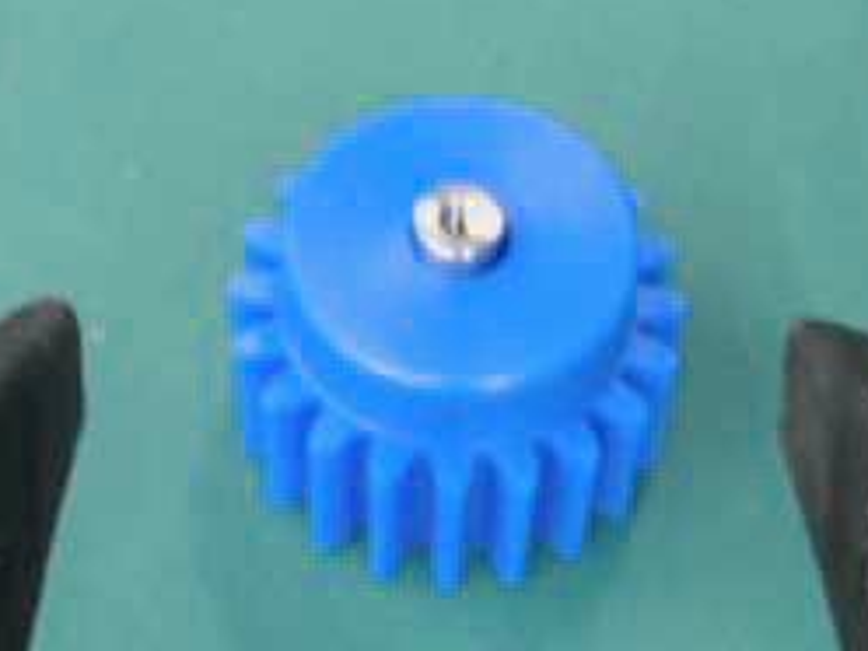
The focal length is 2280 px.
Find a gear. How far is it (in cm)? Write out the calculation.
Pixel: (456, 313)
Edges: (435, 99), (481, 555)
Apparent size = √((481 − 435)² + (555 − 99)²) = 458 px
Physical size ≈ 6.6 cm
Depth = focal length × physical size ÷ apparent size = 2280 × 6.6 ÷ 458 = 32.9 cm
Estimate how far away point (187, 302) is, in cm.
35.6
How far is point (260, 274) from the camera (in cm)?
32.4
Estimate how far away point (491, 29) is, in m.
0.389
